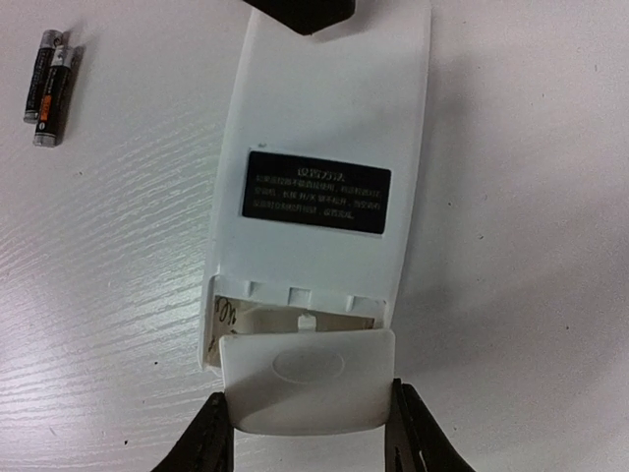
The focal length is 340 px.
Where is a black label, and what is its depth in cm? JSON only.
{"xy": [317, 191], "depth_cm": 8.6}
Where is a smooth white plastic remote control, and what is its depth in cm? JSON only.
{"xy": [319, 128], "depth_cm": 8.5}
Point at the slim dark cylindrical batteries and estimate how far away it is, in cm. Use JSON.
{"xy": [49, 87], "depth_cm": 9.8}
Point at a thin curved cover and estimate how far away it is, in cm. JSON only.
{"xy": [307, 379], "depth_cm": 8.8}
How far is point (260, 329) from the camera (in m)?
0.094
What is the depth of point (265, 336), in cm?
8.8
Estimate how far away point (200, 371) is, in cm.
11.0
